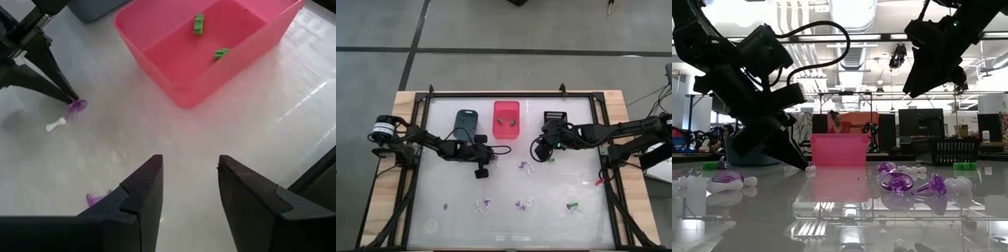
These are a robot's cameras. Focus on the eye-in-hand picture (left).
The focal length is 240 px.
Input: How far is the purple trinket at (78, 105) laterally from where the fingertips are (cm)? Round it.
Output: 13 centimeters left
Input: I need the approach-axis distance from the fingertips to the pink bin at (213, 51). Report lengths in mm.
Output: 222 millimeters
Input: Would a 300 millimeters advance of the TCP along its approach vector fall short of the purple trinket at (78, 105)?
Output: no
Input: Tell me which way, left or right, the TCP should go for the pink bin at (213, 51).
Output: right
